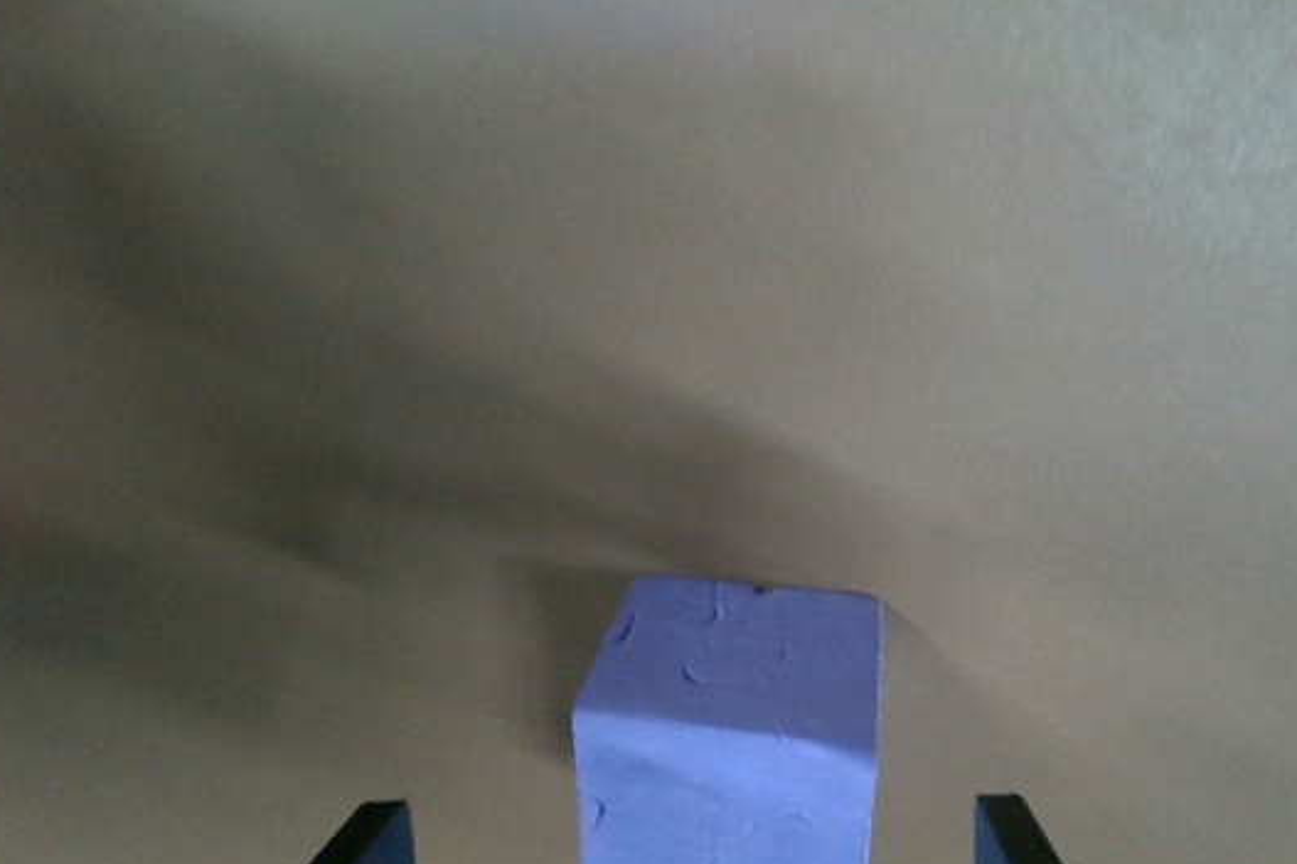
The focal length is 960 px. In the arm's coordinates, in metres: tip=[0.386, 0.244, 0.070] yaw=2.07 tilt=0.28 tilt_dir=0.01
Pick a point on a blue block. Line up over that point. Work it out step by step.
Blue block: at (729, 702)
Spot straight below the gripper: (714, 745)
Offset right in the picture ~ 0.001 m
Offset up in the picture ~ 0.004 m
Picture right, in the arm's axes = (cos(yaw), sin(yaw)) = (cos(2.07), sin(2.07)) = (-0.479, 0.878)
Picture up, in the arm's axes = (-sin(yaw), cos(yaw)) = (-0.878, -0.479)
Move = offset right * picture right + offset up * picture up = 0.001 * (-0.479, 0.878) + 0.004 * (-0.878, -0.479) = (-0.004, -0.001) m
Goal = tip + move = (0.386, 0.244) + (-0.004, -0.001) = (0.382, 0.243) m
Length of the move = sqrt((-0.004)**2 + (-0.001)**2) = 0.004 m
Lined up already (within 0.02 m)? 0.004 < 0.02, so yes
